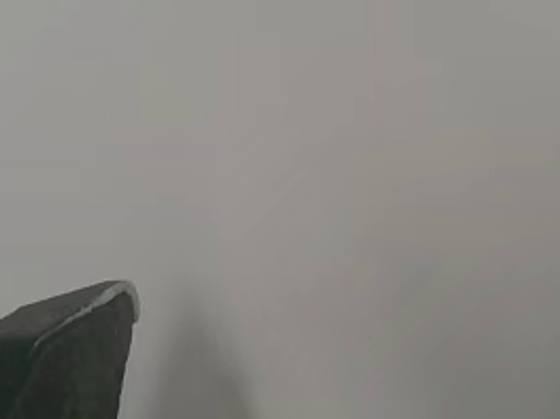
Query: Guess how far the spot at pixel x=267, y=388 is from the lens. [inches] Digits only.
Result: 4
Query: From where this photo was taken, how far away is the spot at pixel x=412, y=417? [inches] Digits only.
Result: 4
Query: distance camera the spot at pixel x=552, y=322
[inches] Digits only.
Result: 4
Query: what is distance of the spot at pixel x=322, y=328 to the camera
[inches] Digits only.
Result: 4
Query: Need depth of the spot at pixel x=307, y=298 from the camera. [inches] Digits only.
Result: 4
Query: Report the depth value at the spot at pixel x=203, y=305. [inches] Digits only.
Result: 4
